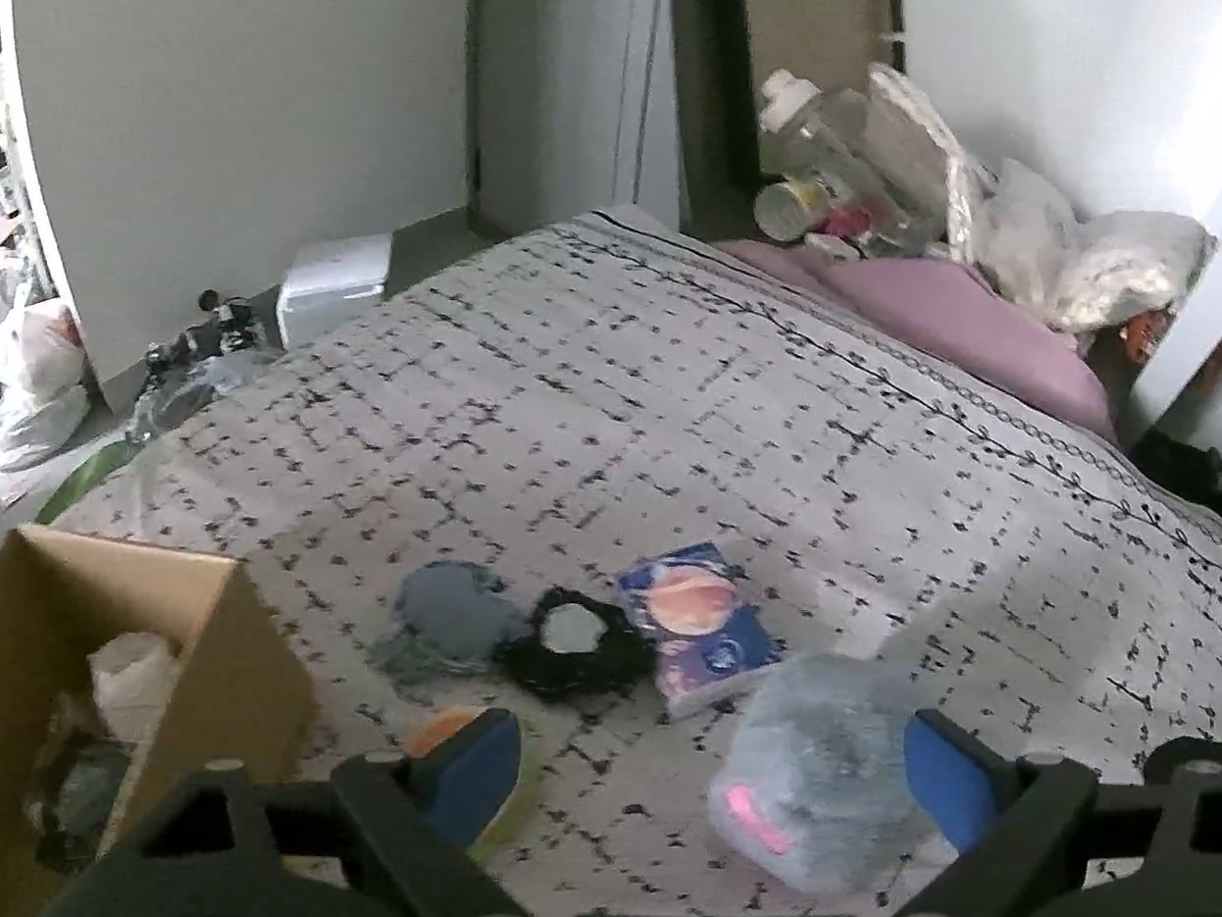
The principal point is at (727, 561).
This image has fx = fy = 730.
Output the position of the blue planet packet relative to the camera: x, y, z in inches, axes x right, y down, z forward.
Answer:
(-0.6, 0.9, 12.4)
